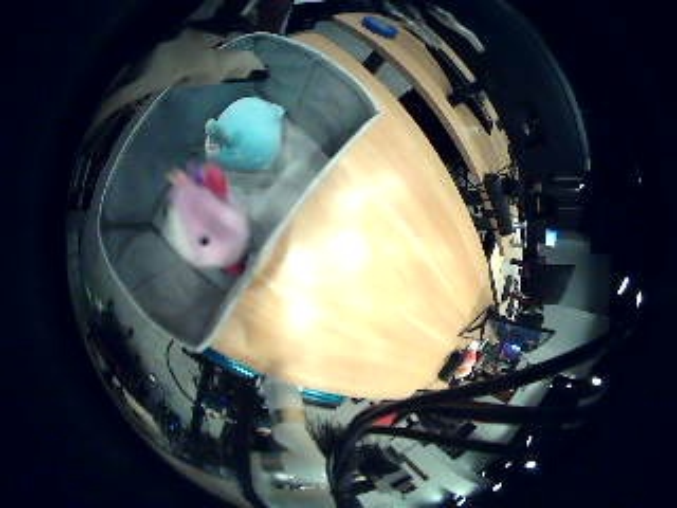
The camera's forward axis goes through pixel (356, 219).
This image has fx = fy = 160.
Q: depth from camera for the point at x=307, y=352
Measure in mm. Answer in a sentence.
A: In this image, the depth of the point at x=307, y=352 is roughly 292 millimeters.
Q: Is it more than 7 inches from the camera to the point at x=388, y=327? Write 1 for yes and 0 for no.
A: 1
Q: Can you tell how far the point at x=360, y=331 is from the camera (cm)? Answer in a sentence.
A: The point at x=360, y=331 appears at a camera distance of 34.6 centimeters.
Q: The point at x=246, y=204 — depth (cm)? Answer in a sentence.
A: The estimated depth of the point at x=246, y=204 from the camera is 22.7 centimeters.
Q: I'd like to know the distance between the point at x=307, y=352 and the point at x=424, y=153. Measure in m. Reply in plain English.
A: Straight-line distance, the point at x=307, y=352 to the point at x=424, y=153: 0.595 meters.
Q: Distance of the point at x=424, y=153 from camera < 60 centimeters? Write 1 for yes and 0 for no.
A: 1
